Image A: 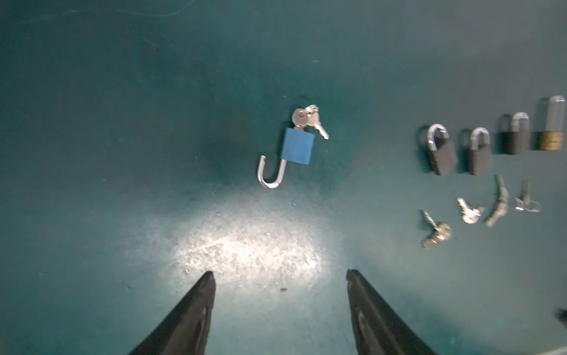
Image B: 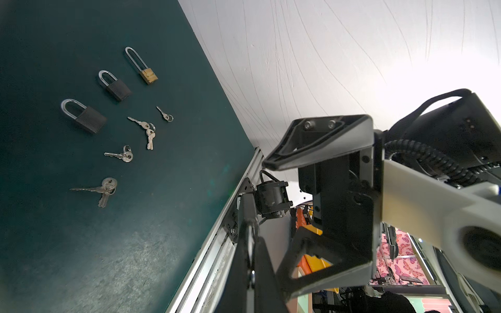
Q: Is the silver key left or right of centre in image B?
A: left
